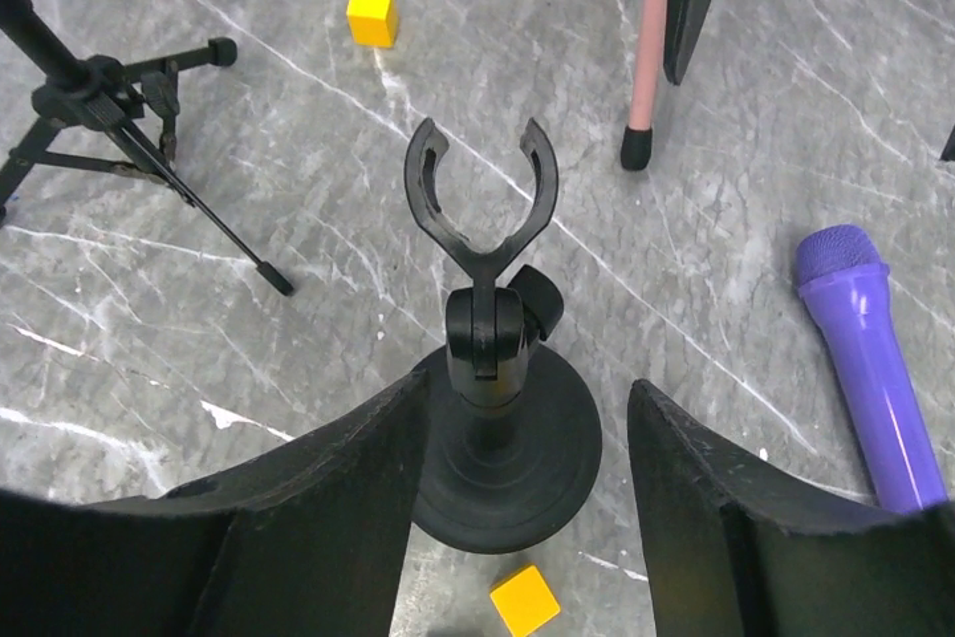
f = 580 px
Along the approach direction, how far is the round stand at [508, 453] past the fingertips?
around 54 mm
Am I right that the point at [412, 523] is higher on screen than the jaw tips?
no
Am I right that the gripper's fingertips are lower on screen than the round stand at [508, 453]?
no
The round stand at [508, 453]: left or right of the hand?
left
